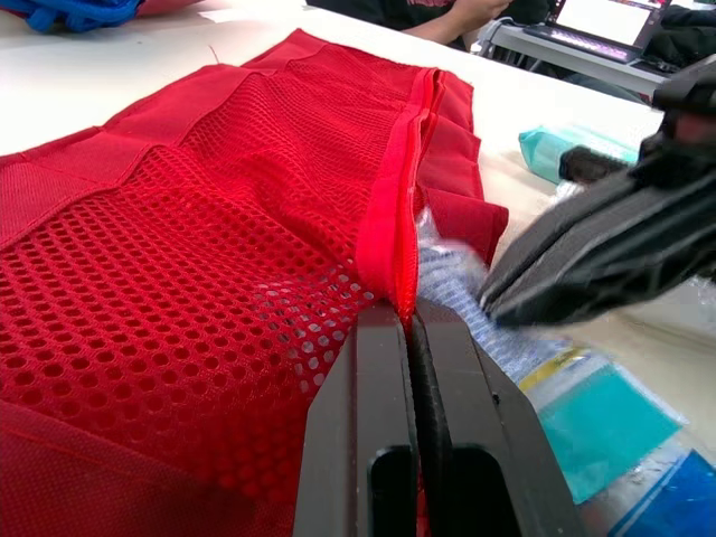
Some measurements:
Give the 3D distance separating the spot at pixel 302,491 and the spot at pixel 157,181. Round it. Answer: 13 cm
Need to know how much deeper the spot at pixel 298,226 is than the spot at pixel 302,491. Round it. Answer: 8 cm
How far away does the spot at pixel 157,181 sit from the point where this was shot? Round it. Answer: 15 cm
